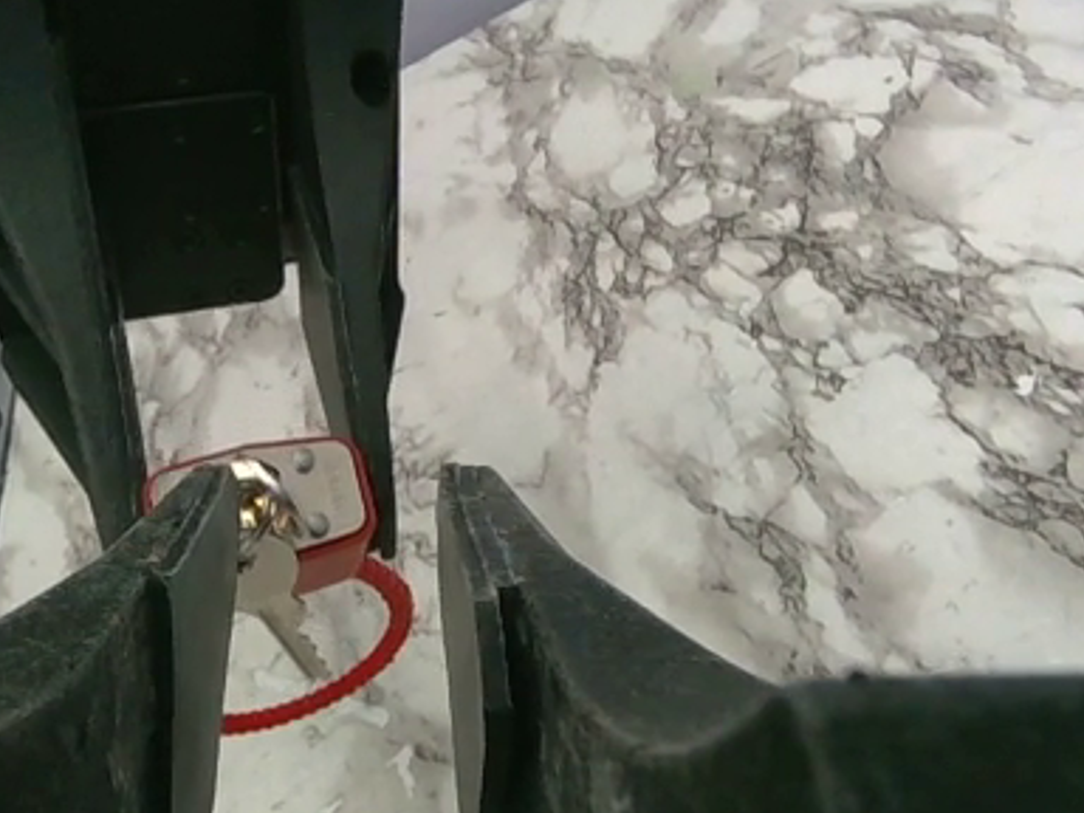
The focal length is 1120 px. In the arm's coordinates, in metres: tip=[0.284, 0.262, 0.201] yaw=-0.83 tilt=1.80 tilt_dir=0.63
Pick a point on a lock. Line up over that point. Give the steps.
Lock: pixel (337, 486)
Spot straight below the gripper: below the picture
Gap right in the picture: about -0.006 m
Gap up in the picture: about 0.014 m
Picture right, in the arm's axes = (cos(yaw), sin(yaw)) = (cos(-0.83), sin(-0.83)) = (0.675, -0.738)
Picture up, in the arm's axes = (-sin(yaw), cos(yaw)) = (0.738, 0.675)
Move = gap right * picture right + gap up * picture up = -0.006 * (0.675, -0.738) + 0.014 * (0.738, 0.675) = (0.006, 0.014) m
Goal = tip + move = (0.284, 0.262) + (0.006, 0.014) = (0.290, 0.276) m
Length of the move = sqrt(0.006^2 + 0.014^2) = 0.015 m
Lined up to begin with (within 0.02 m)? 0.015 < 0.02, so yes
